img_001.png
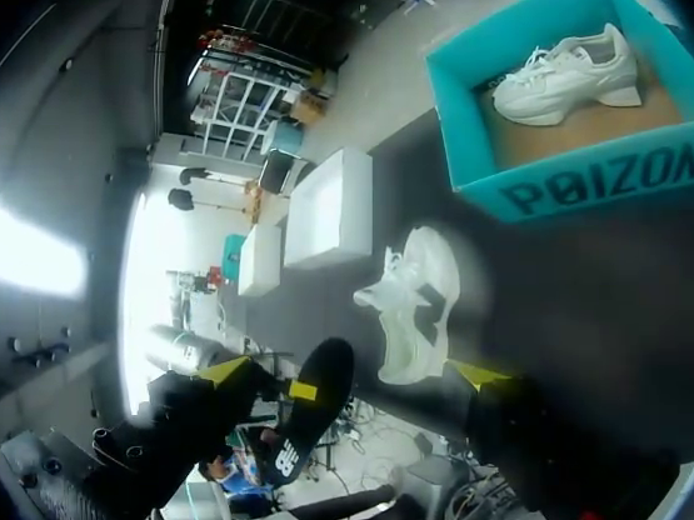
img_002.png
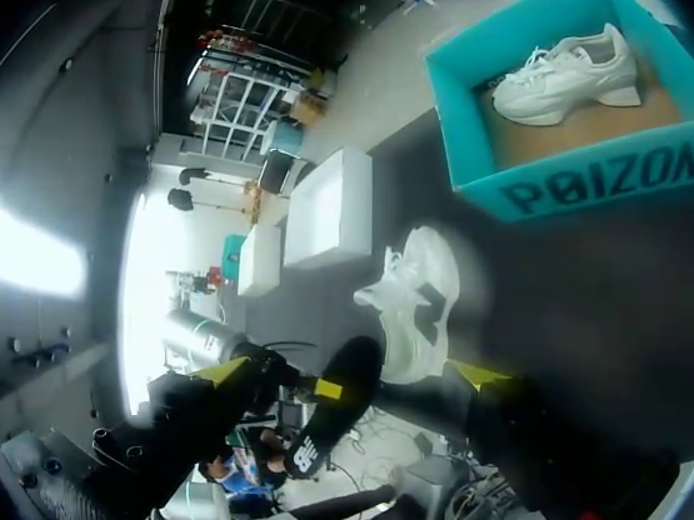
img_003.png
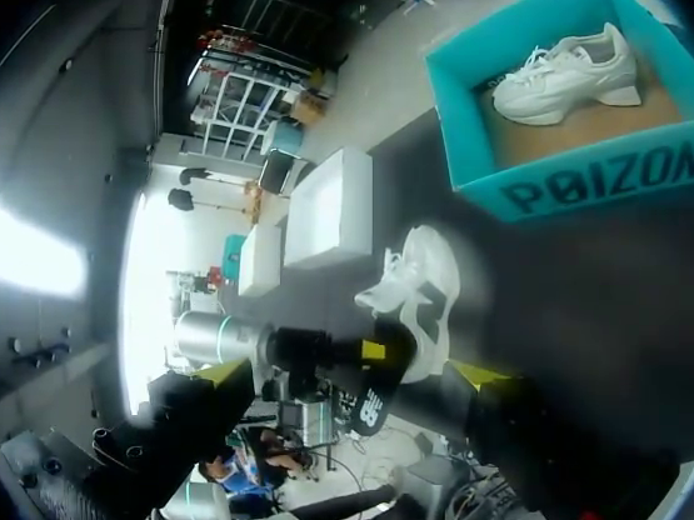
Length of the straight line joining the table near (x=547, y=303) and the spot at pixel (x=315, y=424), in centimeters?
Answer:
212
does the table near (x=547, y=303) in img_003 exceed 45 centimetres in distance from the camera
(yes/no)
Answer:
No
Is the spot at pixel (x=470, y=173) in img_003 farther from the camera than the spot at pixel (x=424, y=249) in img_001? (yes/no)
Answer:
No
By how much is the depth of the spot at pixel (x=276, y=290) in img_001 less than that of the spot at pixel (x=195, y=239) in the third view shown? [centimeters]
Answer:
273
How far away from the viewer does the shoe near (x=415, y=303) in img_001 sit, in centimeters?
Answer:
42
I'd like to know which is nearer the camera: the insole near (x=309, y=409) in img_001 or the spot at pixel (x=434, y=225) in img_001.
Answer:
insole near (x=309, y=409) in img_001
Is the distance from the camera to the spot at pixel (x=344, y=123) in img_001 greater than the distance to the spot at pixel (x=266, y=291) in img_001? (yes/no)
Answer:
Yes
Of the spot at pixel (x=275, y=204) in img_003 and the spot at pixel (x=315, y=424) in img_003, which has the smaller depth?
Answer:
spot at pixel (x=315, y=424) in img_003
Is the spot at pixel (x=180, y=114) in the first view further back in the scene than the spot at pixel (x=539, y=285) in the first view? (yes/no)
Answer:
Yes
